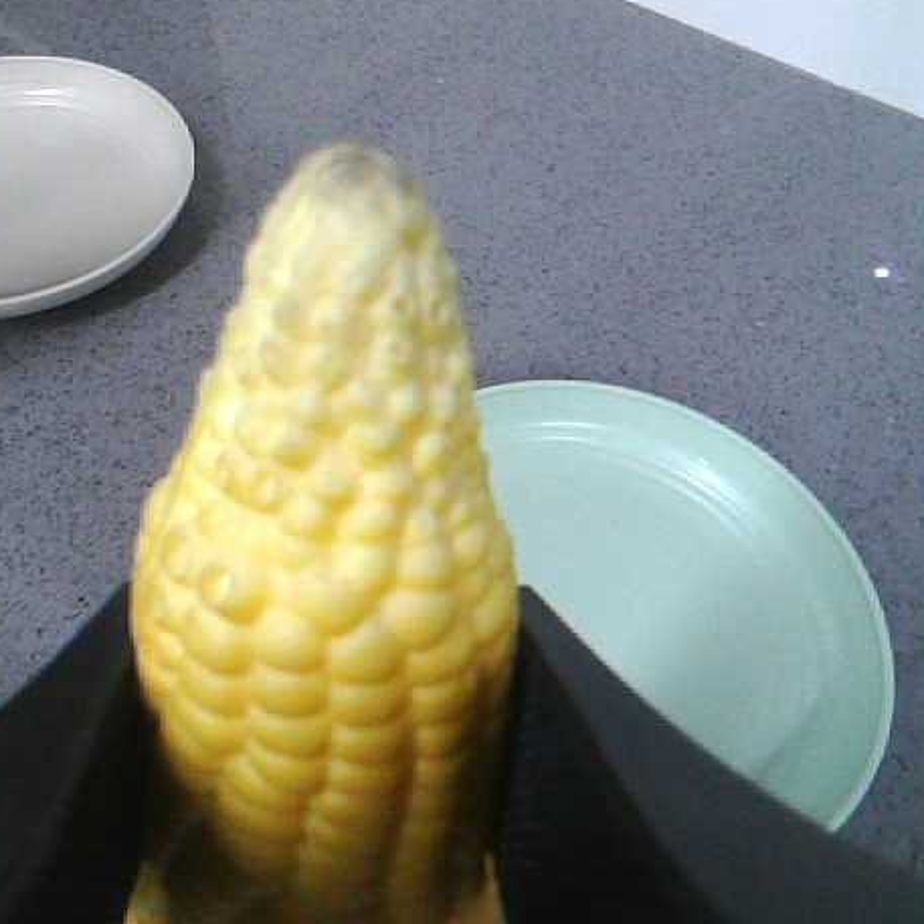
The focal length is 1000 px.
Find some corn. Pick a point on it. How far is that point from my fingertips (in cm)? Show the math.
Where the fingertips would meet: at (329, 655), depth: about 12.0 cm
Corn: at (324, 571), depth: about 8.5 cm
Ahead = object depth - fingertip depth = 8.5 - 12.0 = -3.5 cm
Right of the fingertips: about 0.0 cm
Down from the fingertips: about -1.6 cm
Straight-line distance = sqrt(ahead^2 + right^2 + down^2) = sqrt((-3.5)^2 + 0.0^2 + (-1.6)^2) = 3.8 cm
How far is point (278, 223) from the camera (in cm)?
8.7
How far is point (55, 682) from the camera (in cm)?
9.1
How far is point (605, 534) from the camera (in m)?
0.388
